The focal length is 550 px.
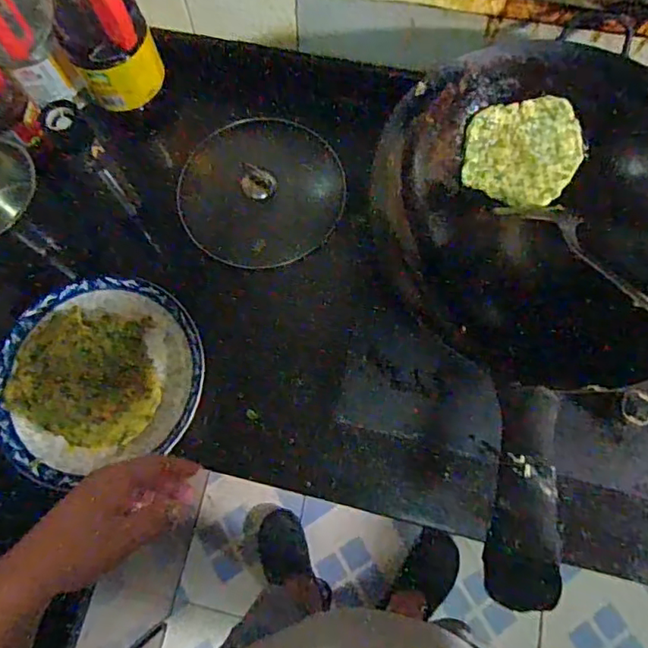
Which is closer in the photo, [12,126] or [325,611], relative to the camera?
[12,126]

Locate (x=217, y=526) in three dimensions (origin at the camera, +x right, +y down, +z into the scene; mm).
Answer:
(-265, 493, 1374)

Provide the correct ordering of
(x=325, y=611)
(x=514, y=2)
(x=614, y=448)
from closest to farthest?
(x=514, y=2) → (x=614, y=448) → (x=325, y=611)

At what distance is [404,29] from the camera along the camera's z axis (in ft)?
2.239

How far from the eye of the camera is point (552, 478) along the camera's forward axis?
0.664 meters

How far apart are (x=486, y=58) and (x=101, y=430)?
24.97 inches

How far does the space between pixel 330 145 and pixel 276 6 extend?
19.0cm

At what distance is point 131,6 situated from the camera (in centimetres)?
68.4

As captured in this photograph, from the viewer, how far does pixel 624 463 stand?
2.177 feet

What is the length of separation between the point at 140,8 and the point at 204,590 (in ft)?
4.078

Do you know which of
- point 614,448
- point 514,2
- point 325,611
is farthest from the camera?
point 325,611

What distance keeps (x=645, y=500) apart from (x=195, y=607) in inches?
41.85

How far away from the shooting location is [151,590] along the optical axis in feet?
3.908

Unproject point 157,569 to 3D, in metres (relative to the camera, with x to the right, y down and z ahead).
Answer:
(-0.358, 0.520, 1.194)

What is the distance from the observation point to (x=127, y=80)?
72.4 cm

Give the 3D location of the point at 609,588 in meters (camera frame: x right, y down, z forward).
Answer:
(0.661, 0.609, 1.342)

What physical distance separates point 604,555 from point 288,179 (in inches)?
23.65

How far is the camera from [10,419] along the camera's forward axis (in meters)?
0.666

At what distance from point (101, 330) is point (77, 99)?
359mm

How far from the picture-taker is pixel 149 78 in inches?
29.56

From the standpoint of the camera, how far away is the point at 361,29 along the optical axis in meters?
0.696

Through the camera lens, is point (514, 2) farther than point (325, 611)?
No
